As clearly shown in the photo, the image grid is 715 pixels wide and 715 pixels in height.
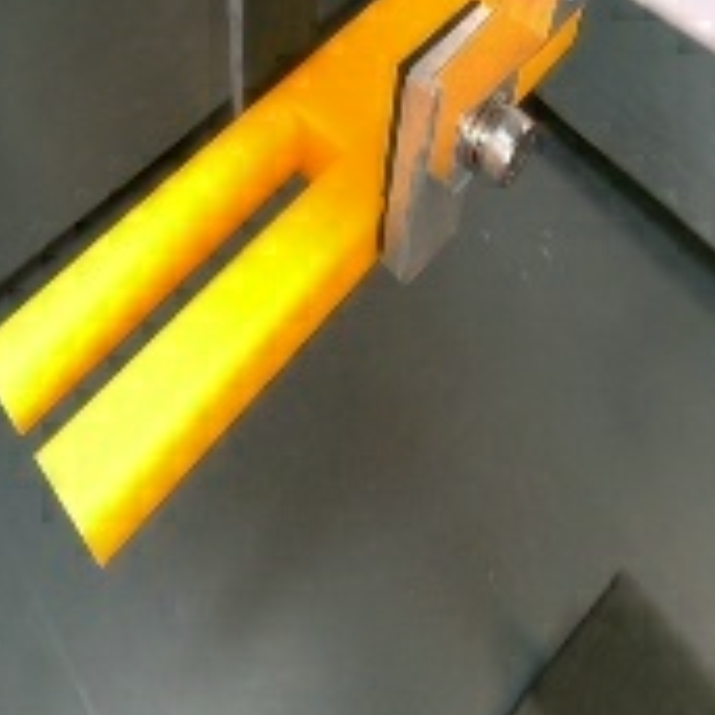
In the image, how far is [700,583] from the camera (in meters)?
0.23

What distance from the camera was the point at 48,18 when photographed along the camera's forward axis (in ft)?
0.78

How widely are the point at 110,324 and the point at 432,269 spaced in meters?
0.16

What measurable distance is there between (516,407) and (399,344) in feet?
0.15

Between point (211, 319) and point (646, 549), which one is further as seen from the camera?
point (646, 549)

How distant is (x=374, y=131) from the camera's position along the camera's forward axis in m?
0.15

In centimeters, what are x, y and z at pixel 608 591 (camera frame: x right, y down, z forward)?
(6.8, 4.8, 19.0)

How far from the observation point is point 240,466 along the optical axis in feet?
0.76

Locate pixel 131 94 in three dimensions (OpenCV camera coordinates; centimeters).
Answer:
(-9.4, -8.2, 25.9)

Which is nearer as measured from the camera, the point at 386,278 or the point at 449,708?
the point at 449,708

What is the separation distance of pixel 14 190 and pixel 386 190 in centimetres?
17.5

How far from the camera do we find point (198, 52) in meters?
0.27

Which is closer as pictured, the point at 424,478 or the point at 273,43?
the point at 273,43

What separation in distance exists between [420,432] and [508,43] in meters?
0.14

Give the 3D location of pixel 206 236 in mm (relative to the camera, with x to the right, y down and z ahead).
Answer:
(-34, -20, 144)

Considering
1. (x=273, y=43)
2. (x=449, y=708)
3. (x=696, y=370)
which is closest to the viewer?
(x=273, y=43)

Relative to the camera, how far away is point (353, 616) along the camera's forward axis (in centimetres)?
21.7

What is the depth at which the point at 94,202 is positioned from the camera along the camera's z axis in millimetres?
258

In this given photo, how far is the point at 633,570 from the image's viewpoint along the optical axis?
22.8 centimetres

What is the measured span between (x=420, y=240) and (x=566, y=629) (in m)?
0.13

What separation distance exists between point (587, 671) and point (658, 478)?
7.0 cm

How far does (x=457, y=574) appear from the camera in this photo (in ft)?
0.73

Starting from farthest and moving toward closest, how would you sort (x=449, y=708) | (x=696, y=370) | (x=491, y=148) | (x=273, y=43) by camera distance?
(x=696, y=370), (x=449, y=708), (x=273, y=43), (x=491, y=148)
